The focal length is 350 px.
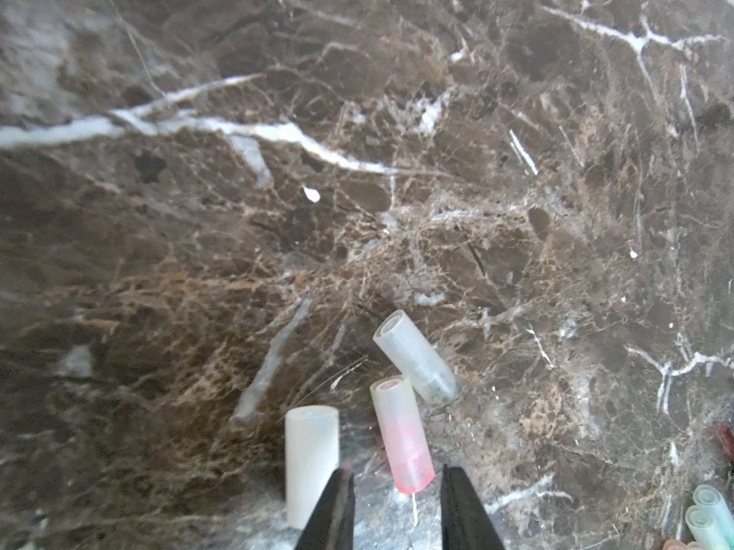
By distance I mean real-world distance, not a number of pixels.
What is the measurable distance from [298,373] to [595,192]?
19.7 centimetres

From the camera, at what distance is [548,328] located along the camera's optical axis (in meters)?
0.174

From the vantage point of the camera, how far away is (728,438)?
9.24 inches

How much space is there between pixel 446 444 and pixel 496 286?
7.1 centimetres

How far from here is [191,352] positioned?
11.2cm

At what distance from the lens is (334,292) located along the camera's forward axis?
132 mm

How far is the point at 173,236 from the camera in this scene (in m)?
0.115

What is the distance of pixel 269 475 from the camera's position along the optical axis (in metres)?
0.116

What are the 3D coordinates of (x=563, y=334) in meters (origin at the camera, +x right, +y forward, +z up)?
(0.105, 0.178, -0.030)

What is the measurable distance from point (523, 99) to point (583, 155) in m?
0.052

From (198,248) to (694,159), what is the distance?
35.4 cm

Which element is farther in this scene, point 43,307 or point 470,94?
point 470,94

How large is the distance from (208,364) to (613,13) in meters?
0.321

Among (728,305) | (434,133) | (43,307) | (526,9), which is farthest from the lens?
(728,305)

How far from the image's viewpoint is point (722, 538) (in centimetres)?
19.4

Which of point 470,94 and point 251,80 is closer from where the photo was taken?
point 251,80

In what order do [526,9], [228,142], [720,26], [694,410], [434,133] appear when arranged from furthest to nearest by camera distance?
1. [720,26]
2. [694,410]
3. [526,9]
4. [434,133]
5. [228,142]

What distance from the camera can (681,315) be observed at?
228 mm

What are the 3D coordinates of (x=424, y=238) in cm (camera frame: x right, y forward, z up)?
(2.5, 15.1, 1.4)

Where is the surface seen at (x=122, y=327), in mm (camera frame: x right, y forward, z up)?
(-69, 107, -14)

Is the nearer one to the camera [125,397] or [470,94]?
[125,397]

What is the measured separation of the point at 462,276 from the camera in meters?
0.157

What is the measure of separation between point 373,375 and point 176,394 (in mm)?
64
